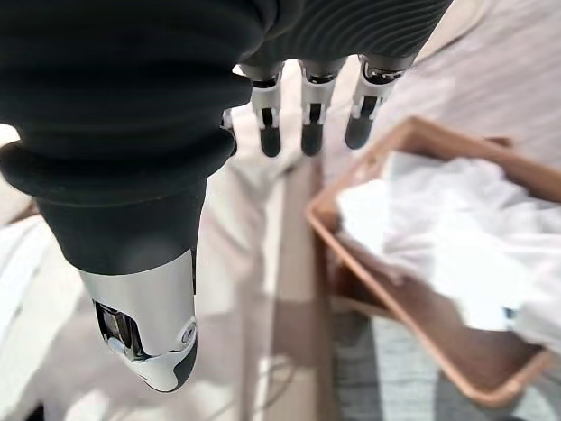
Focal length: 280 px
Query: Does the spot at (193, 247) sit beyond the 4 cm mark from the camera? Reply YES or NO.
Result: YES.
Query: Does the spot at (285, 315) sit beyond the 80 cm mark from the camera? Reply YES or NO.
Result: NO.
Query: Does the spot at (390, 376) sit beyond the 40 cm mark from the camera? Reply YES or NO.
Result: YES.
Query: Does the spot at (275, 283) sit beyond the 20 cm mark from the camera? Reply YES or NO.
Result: YES.
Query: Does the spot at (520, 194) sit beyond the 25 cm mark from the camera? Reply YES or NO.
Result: YES.
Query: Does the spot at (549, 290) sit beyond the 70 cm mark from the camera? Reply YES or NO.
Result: NO.
